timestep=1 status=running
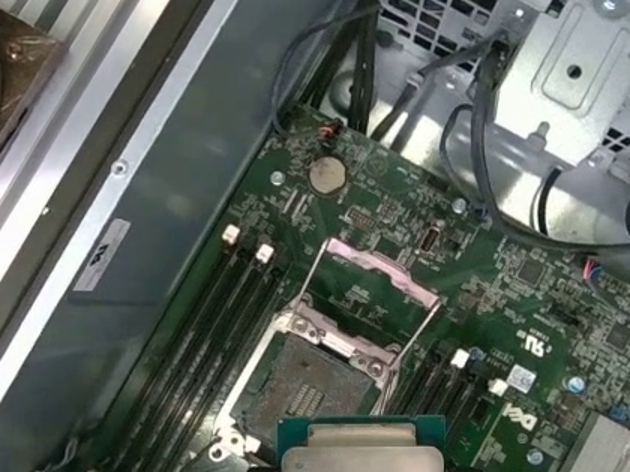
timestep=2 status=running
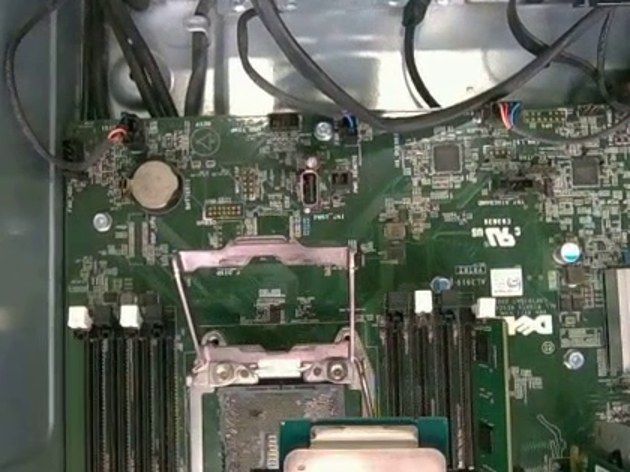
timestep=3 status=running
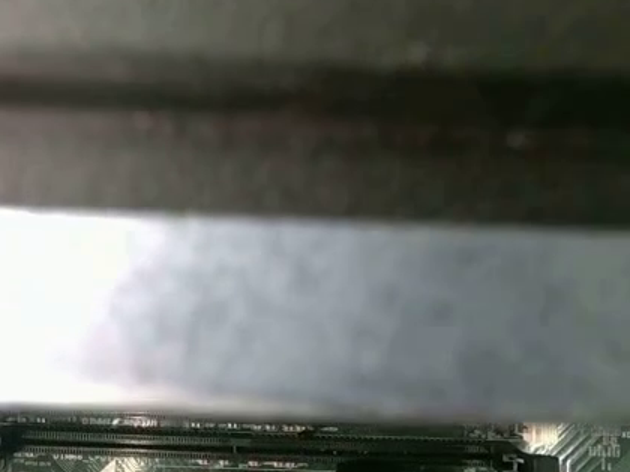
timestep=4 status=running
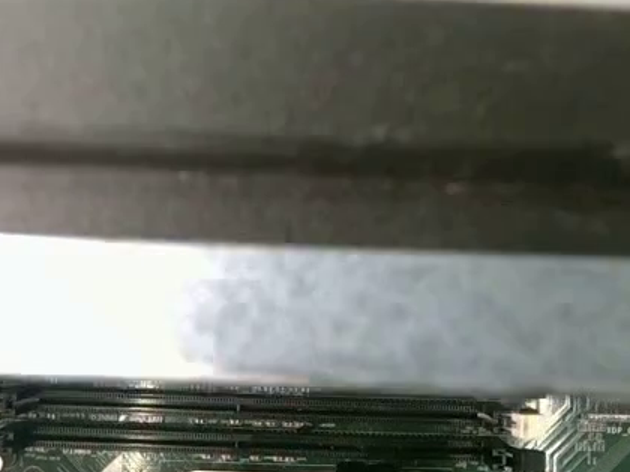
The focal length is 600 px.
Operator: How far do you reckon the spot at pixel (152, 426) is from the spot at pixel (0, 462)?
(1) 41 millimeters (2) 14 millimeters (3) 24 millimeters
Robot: (1) 41 millimeters
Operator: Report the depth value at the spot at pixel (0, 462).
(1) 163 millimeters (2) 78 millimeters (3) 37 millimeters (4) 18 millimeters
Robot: (1) 163 millimeters
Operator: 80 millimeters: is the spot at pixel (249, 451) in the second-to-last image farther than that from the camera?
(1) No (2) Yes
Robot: (2) Yes
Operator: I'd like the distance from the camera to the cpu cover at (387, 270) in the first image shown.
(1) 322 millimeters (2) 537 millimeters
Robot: (1) 322 millimeters
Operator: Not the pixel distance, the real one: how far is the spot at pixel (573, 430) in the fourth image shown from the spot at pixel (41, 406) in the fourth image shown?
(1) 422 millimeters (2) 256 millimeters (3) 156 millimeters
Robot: (3) 156 millimeters
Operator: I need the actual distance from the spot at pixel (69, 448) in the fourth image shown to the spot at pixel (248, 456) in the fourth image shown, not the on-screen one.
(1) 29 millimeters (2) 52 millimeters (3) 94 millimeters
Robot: (2) 52 millimeters
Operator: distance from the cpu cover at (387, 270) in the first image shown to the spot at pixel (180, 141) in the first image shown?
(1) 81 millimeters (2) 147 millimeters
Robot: (2) 147 millimeters
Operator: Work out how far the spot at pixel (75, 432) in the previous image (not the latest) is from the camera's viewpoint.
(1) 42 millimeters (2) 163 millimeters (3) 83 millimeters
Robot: (2) 163 millimeters
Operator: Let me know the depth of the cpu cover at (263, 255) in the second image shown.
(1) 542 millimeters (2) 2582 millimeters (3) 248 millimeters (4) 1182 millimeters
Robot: (3) 248 millimeters
